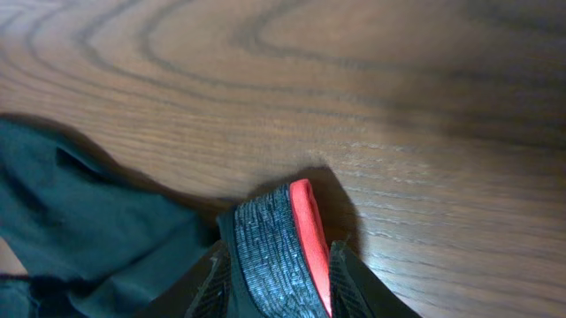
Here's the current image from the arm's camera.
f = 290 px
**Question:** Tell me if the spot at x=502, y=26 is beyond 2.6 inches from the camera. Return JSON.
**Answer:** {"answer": true}

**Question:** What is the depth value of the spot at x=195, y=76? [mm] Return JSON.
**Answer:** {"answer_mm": 219}

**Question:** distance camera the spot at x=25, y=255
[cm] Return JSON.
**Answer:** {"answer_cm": 33.1}

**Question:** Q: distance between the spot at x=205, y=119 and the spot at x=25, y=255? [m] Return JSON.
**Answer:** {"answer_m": 0.304}

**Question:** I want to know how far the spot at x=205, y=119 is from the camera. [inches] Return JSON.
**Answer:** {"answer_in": 8.5}

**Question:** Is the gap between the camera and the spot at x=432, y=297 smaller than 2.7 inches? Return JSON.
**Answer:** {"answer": false}

